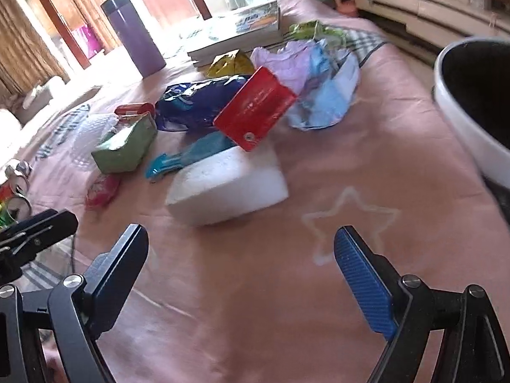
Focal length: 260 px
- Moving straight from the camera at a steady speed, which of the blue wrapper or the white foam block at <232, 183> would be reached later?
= the blue wrapper
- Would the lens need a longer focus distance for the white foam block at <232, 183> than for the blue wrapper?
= no
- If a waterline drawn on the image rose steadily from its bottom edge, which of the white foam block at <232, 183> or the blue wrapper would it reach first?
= the white foam block
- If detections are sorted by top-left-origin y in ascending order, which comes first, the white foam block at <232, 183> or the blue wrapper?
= the blue wrapper
